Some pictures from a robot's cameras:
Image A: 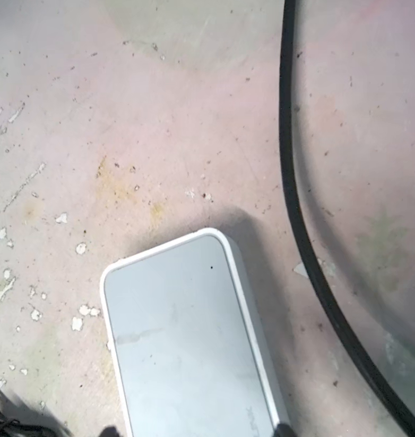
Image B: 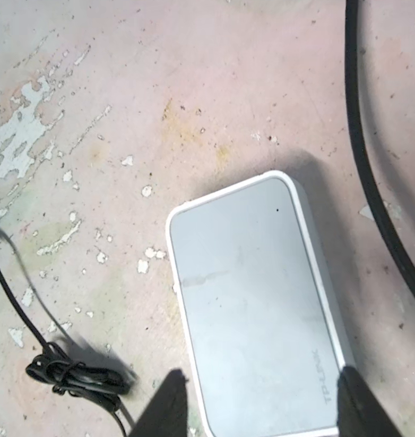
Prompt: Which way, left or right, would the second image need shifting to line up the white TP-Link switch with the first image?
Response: Left.

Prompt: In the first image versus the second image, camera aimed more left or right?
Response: Right.

